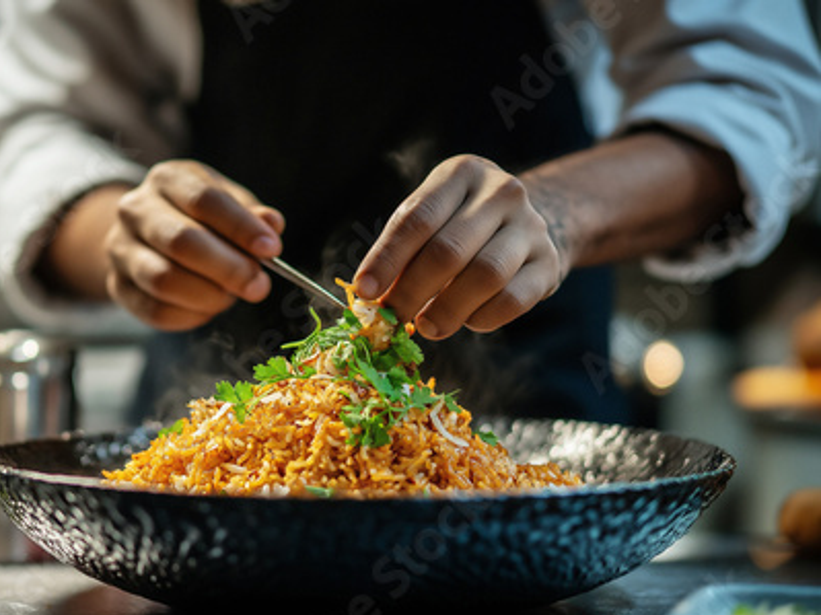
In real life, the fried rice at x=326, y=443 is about 23.6 cm long.
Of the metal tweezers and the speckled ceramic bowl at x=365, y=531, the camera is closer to the speckled ceramic bowl.
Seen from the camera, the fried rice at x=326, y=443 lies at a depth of 83.3 cm.
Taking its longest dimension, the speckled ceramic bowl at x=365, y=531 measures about 30.9 cm.
